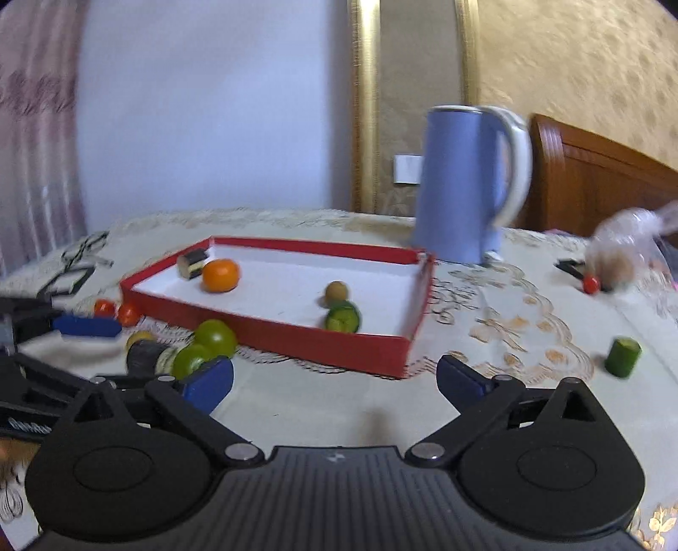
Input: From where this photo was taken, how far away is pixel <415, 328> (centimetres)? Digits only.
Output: 23.3
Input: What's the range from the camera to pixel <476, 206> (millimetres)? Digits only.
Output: 404
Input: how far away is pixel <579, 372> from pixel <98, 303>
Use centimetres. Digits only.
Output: 47.9
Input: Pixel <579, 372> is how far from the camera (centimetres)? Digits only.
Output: 20.0
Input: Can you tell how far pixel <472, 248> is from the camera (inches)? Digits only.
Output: 16.8
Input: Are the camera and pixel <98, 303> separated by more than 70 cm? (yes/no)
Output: No.
